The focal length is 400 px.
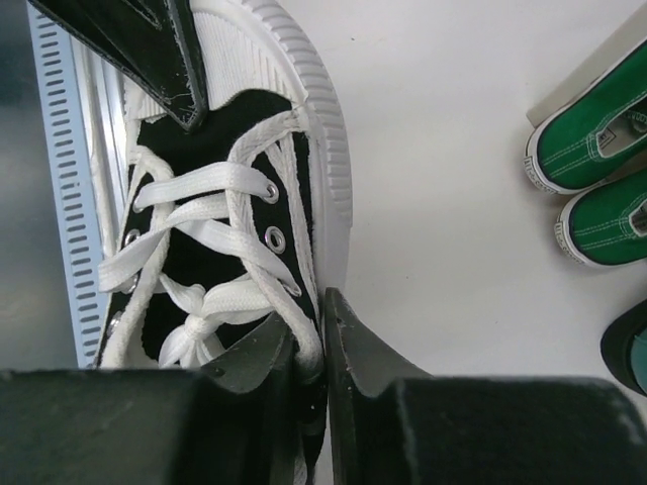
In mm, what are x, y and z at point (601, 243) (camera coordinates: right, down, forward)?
(208, -2, 293)

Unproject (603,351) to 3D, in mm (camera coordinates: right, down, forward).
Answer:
(250, 94, 349)

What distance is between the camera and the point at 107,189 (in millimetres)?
380

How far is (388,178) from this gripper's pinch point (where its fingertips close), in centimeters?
25.5

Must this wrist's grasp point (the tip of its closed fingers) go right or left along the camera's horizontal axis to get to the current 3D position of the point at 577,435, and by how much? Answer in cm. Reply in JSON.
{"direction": "right", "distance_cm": 2.4}

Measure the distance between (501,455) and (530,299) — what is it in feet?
1.242

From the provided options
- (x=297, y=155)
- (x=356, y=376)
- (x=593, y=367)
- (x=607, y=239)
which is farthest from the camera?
(x=593, y=367)

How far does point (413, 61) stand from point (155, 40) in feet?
1.036

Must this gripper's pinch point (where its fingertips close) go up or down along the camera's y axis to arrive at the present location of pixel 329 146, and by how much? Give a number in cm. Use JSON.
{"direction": "up", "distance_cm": 5.6}

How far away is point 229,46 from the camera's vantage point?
0.137 m

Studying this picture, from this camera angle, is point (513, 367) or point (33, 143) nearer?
point (513, 367)

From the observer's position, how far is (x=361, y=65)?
0.395 metres

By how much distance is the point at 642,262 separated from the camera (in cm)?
36.5

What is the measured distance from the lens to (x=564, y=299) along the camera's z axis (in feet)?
1.189

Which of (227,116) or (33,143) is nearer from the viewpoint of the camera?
(227,116)

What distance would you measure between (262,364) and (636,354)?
1.162 ft

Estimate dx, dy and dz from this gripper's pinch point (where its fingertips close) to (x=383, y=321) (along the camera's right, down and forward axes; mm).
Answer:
(59, 49, 214)

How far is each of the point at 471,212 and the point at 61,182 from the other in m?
0.397

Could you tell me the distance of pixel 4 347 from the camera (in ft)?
1.192

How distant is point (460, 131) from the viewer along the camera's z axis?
15.13 inches

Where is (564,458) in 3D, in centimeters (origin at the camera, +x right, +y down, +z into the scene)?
(1.9, 1.6, 3.0)

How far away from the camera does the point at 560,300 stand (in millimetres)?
362

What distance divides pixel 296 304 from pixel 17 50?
0.468m

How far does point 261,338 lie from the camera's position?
96 mm

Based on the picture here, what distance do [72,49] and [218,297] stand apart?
0.412m

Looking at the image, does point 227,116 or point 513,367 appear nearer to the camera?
point 227,116

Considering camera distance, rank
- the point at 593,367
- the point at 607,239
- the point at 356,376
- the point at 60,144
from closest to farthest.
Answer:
the point at 356,376 < the point at 607,239 < the point at 593,367 < the point at 60,144
